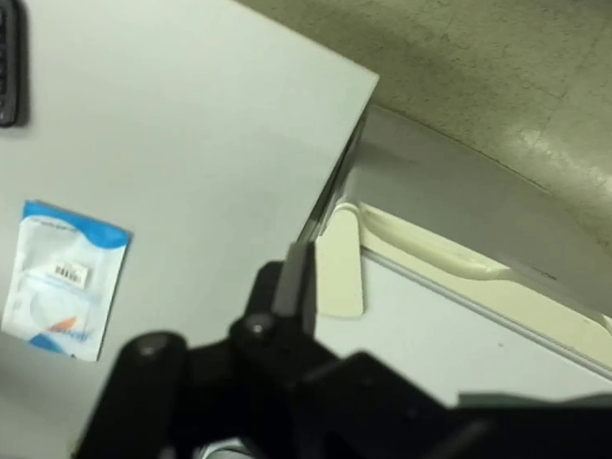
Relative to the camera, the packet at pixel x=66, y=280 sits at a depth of 820 mm.
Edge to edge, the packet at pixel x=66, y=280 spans 145 mm.
